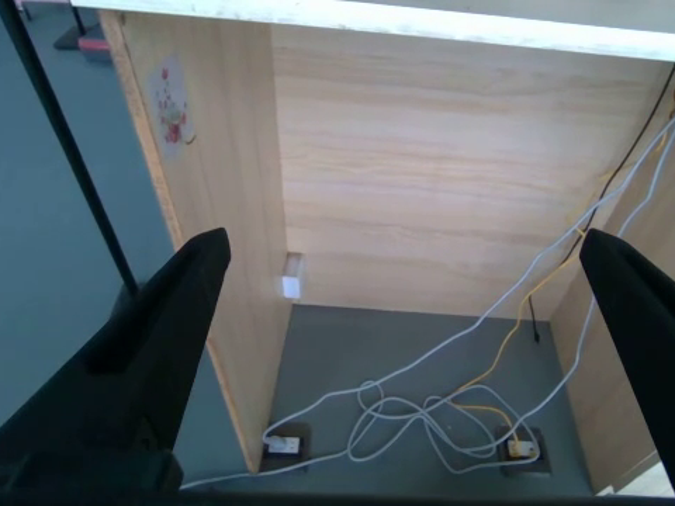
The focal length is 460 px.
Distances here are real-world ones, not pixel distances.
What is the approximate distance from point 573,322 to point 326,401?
64.9 cm

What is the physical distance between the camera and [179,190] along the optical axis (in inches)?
18.37

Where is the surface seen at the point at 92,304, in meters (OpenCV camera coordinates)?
(-0.639, 0.138, 1.300)

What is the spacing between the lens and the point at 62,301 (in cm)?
130.6

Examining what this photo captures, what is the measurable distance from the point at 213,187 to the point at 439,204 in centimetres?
59.9

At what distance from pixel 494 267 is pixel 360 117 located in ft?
1.749

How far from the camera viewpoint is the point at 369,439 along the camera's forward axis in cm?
108.9

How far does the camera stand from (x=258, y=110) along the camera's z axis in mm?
774

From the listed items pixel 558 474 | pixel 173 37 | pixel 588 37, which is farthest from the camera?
pixel 558 474

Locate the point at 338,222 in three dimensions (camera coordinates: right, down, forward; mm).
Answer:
(7, -67, 1104)

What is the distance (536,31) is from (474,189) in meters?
0.722

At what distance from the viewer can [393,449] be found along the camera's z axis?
107.4 centimetres

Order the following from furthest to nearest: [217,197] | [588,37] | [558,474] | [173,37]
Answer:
[558,474]
[217,197]
[173,37]
[588,37]

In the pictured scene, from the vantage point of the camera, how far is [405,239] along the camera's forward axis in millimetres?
1126

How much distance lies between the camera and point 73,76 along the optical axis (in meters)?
1.938

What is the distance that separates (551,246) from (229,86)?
827mm

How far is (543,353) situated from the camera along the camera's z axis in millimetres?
1223

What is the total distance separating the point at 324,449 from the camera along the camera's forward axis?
1.076 meters

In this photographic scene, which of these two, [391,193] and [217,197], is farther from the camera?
[391,193]

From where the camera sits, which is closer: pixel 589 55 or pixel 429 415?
pixel 589 55

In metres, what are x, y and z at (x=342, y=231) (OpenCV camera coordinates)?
(0.017, -0.048, 1.122)

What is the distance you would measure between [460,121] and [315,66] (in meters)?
0.287

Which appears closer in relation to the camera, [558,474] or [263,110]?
[263,110]
